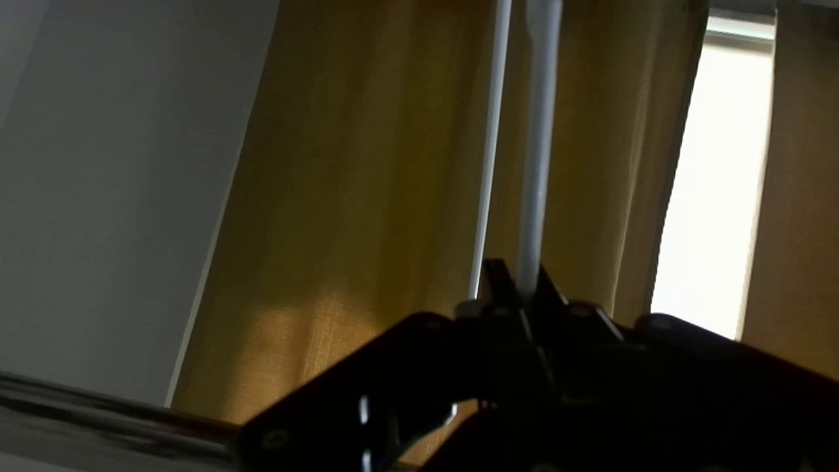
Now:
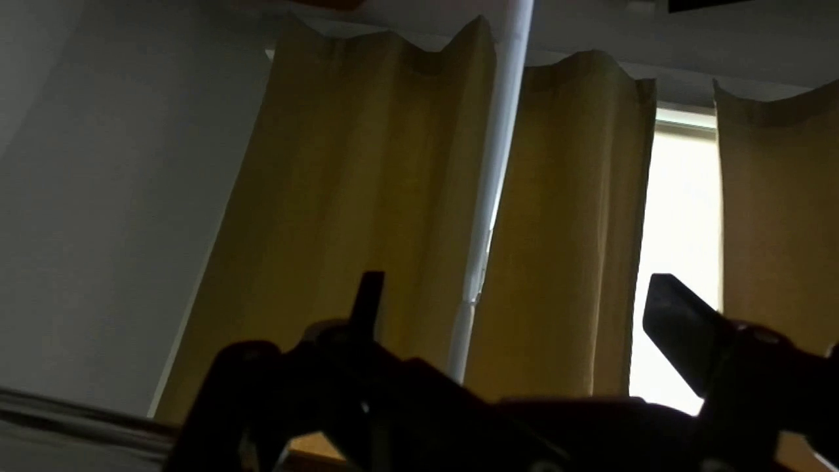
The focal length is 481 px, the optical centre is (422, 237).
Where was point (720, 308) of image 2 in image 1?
[750, 238]
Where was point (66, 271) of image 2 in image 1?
[94, 189]
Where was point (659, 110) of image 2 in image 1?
[711, 19]
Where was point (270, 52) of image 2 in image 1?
out of view
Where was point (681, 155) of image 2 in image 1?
[730, 69]
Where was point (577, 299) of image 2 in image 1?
[601, 228]
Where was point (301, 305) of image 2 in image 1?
[322, 227]
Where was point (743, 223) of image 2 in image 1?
[789, 148]
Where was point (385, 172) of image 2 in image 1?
[407, 88]
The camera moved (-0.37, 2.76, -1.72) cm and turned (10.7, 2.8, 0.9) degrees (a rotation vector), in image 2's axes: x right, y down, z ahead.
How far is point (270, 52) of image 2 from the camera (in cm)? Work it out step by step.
Same point in image 1: out of view, so can't triangulate
Estimated depth ≈ 136.5 cm
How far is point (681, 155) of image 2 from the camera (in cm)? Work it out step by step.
Same point in image 1: (730, 69)
Lens distortion: small
With the camera's turn undone = (730, 69) rotated by (-10.7, -2.8, -0.9) degrees = (683, 164)
Parallax in y = 164 − 155 = 9 px, too small to triangulate
Estimated depth ≈ 120.5 cm
